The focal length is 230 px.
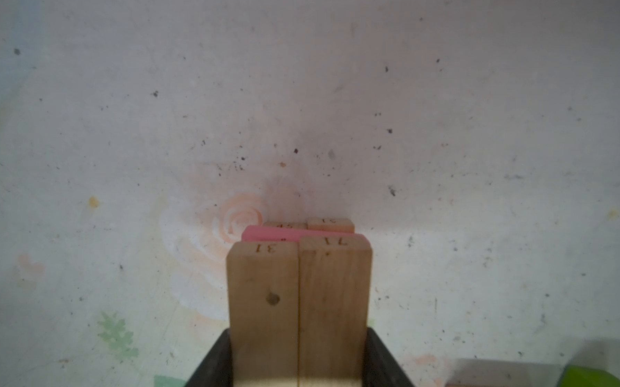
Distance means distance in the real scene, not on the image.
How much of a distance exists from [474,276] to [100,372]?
9.86 inches

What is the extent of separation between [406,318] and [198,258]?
0.13 meters

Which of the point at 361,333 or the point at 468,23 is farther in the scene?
the point at 468,23

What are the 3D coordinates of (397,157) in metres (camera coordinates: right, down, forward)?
(0.048, -0.018, 0.133)

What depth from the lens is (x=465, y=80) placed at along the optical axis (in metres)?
0.13

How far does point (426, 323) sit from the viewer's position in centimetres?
14.7

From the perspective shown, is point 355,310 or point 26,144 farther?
point 26,144

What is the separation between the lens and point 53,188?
4.97 inches

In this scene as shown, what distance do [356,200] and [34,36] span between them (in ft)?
0.61

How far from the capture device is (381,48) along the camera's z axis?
0.12 meters

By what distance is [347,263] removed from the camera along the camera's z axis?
0.253ft

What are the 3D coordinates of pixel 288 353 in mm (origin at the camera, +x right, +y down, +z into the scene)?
(-8, 54, 80)

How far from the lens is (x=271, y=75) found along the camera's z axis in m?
0.12

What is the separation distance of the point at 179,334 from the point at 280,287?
112 mm

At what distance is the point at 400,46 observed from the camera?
12.5 cm

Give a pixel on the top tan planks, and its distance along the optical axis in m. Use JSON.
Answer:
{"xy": [298, 294], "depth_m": 0.079}

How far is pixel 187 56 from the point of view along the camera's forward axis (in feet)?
0.40

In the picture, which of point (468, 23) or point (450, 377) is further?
point (450, 377)
